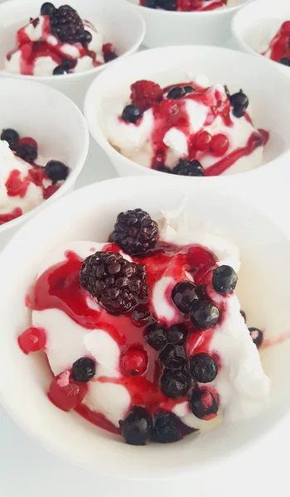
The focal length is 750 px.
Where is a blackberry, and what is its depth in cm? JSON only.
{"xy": [114, 281], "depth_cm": 22.9}
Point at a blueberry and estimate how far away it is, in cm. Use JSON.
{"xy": [137, 427], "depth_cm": 22.5}
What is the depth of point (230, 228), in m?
0.265
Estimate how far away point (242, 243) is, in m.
0.264
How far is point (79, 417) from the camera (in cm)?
23.4
